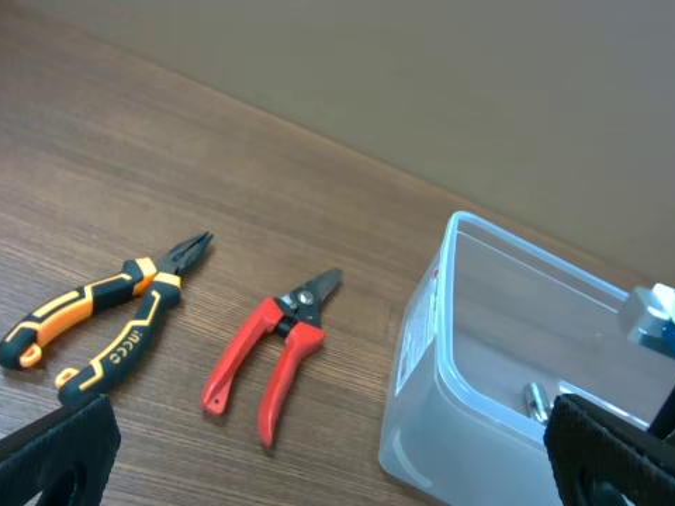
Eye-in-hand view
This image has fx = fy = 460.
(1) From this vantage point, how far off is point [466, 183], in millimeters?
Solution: ~636 mm
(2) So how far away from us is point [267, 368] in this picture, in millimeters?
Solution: ~294 mm
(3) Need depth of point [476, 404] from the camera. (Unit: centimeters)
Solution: ~20.6 cm
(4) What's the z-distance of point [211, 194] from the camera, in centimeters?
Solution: ~41.4 cm
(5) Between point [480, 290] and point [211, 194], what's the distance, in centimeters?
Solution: ~24.7 cm
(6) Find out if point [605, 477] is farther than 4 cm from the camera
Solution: yes
